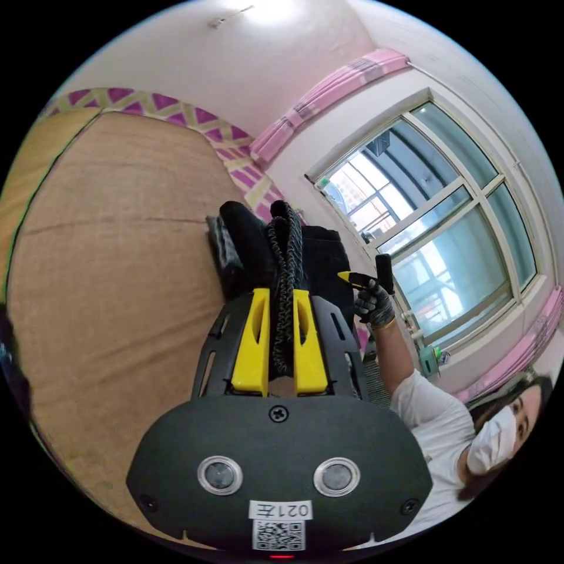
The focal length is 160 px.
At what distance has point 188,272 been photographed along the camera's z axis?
0.355m

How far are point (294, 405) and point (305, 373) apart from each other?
0.018 m

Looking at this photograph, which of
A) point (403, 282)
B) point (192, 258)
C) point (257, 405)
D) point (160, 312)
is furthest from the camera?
point (403, 282)

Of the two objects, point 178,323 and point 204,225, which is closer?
point 178,323

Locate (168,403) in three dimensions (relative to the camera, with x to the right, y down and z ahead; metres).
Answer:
(-0.194, 0.193, 0.189)

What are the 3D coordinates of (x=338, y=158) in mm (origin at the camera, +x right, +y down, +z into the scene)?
(489, -1202, 1244)

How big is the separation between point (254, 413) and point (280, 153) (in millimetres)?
1924

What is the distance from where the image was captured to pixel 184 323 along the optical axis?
11.41 inches

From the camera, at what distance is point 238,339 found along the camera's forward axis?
3.08 inches

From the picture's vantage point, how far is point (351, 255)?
4.258ft

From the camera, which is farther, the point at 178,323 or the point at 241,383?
the point at 178,323

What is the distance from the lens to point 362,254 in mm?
1258

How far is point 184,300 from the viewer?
0.316 meters

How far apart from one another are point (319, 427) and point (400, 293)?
145.2 cm

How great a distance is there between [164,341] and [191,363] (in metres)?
0.066

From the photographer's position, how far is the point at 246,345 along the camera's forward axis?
0.251 feet

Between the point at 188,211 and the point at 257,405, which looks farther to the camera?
the point at 188,211

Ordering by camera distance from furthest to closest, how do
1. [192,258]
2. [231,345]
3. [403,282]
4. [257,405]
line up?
[403,282] → [192,258] → [231,345] → [257,405]

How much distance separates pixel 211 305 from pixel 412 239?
4.879 ft

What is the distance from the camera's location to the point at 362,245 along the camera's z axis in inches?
49.22

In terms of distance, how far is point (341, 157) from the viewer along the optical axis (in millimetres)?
1224

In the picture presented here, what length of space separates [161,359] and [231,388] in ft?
0.871

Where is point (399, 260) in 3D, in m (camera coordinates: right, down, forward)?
(0.942, -0.213, 1.173)
